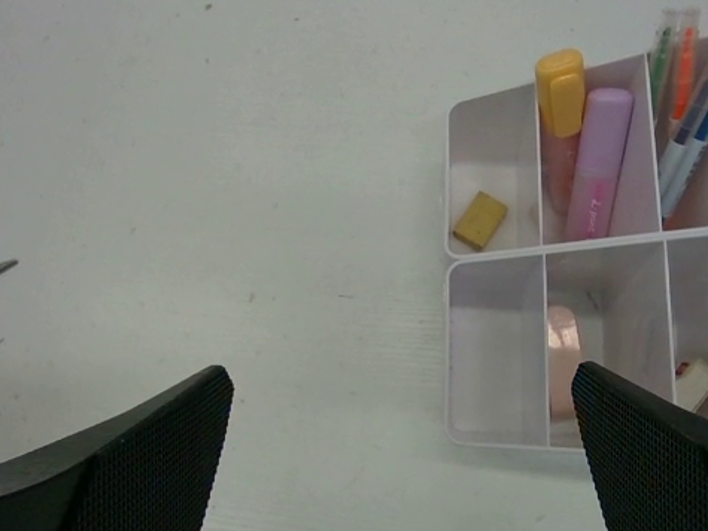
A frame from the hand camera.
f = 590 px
(1) What is the distance between the camera and the surface at (82, 87)?
a) 0.463 metres
b) 0.321 metres
Solution: a
(2) which one closer to camera, the tan eraser near (480, 221) or the small block near (696, 379)?
a) the tan eraser
b) the small block
Solution: b
(3) Give me the depth of the pink marker near (601, 166).
a) 0.308 metres
b) 0.487 metres
c) 0.770 metres
Solution: a
(4) Which is farther away in this picture, the orange-capped marker near (562, 94) or the white divided tray near (497, 345)?
a) the white divided tray
b) the orange-capped marker
Solution: a
(5) Is it the surface at (215, 530) or the surface at (14, 230) that's closer to the camera?
a) the surface at (14, 230)
b) the surface at (215, 530)
Solution: b
(6) Does the gap between the lens and the surface at (292, 52) exceed 0.7 metres?
a) No
b) Yes
Solution: a
(7) Roughly how far is the orange-capped marker near (562, 94) from the pink marker near (601, 166) in the actual scene?
a) 0.024 metres
b) 0.048 metres
Solution: b
(8) Depth check: which is nearer the camera, the surface at (331, 46) or the surface at (367, 340)?
a) the surface at (331, 46)
b) the surface at (367, 340)
Solution: b
